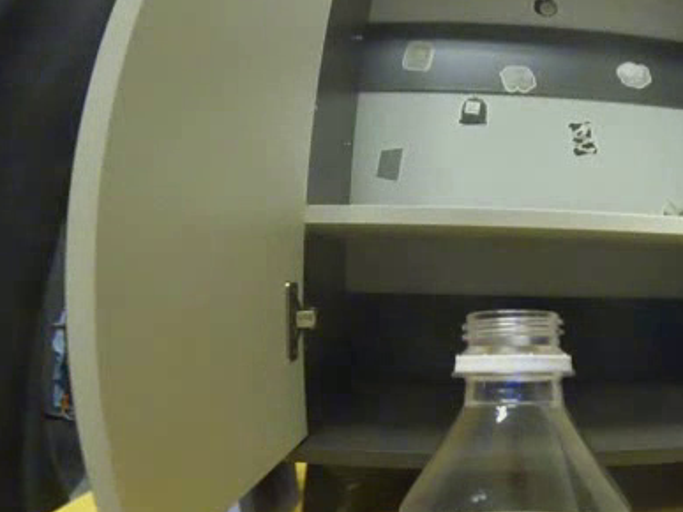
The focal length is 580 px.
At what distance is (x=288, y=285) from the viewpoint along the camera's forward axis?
41.6 cm

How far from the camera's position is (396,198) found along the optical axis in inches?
26.92

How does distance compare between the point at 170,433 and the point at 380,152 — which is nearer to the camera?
the point at 170,433

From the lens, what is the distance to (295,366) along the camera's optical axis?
43.1 cm

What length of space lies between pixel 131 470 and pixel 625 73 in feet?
2.375

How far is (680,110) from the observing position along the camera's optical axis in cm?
62.2

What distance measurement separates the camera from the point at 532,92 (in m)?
0.659

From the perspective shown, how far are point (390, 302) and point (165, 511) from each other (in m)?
0.458

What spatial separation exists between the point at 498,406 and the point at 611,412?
406 millimetres

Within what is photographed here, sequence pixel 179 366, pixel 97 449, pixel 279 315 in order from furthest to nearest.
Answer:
1. pixel 279 315
2. pixel 179 366
3. pixel 97 449

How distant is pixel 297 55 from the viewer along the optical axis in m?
0.403

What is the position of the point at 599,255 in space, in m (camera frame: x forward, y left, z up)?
(0.616, -0.302, 0.004)

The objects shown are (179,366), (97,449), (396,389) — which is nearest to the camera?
(97,449)

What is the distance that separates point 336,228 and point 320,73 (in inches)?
7.03

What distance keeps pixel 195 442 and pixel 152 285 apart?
0.308ft

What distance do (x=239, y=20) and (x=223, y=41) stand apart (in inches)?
0.99

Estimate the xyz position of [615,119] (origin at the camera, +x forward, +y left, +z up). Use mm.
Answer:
(638, -335, 207)

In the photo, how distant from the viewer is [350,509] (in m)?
0.537

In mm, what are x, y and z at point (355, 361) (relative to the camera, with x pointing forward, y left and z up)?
(664, -14, -141)

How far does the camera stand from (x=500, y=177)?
0.663 meters

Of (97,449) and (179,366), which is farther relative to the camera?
(179,366)

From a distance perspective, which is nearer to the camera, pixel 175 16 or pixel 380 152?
pixel 175 16

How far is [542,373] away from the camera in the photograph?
12.9 cm
